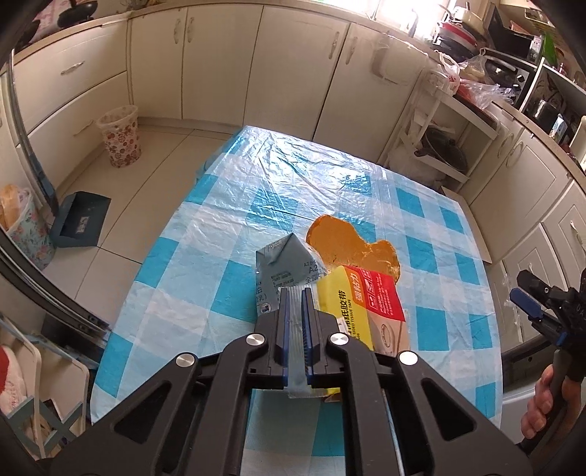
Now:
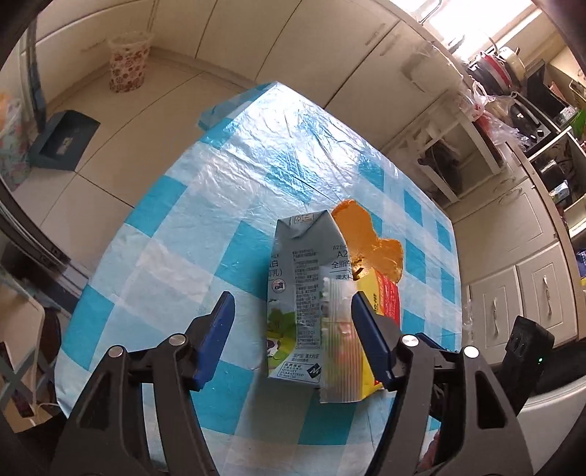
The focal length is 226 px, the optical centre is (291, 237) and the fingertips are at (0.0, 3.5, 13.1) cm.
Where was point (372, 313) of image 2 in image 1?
[311, 311]
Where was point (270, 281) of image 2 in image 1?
[258, 306]
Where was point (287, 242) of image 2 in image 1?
[265, 269]
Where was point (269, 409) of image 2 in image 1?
[277, 422]
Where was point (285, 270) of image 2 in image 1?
[268, 293]
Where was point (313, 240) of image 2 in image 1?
[286, 262]
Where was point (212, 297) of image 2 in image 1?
[211, 328]
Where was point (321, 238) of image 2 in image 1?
[292, 259]
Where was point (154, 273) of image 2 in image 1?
[161, 316]
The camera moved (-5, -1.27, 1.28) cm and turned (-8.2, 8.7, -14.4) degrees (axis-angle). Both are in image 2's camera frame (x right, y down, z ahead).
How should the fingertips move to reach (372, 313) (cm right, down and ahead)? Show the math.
Same point in image 1: (311, 311)
Lens distortion: small
Corrected for the turn = (311, 311) rotated by (8.2, -8.7, 14.4) degrees = (262, 275)
Shift in x = 262 - 372 = -110 px
Pixels from centre = 262 - 291 = -29 px
Depth = (focal length · move right - pixels from centre · move ahead) / shift = (226 · (-5) - (-29) · 1.28) / (-110) = (-1130 - (-37.12)) / (-110) = -1092.88 / (-110) = 9.9 cm
Right of the camera ≈ 3.9 cm
Down from the camera ≈ 3.7 cm
Offset = (right, down, depth) - fingertips = (3.9, 3.7, 9.9) - (0.0, 3.5, 13.1) = (3.9, 0.2, -3.2) cm
Between the fingers? maybe
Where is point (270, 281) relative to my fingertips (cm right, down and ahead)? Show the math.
Same point in image 1: (258, 306)
Lens distortion: small
Corrected for the turn = (258, 306) rotated by (8.2, -8.7, 14.4) degrees = (211, 259)
Shift in x = 211 - 270 = -59 px
Pixels from centre = 211 - 291 = -80 px
Depth = (focal length · move right - pixels from centre · move ahead) / shift = (226 · (-5) - (-80) · 1.28) / (-59) = (-1130 - (-102.4)) / (-59) = -1027.6 / (-59) = 17.4 cm
Right of the camera = (x - centre x) · depth / focal length = (270 - 291) · 17.4 / 226 = -1.6 cm
Down from the camera = (y - centre y) · depth / focal length = (281 - 237) · 17.4 / 226 = 3.4 cm
Offset = (right, down, depth) - fingertips = (-1.6, 3.4, 17.4) - (0.0, 3.5, 13.1) = (-1.6, -0.1, 4.3) cm
Between the fingers? no
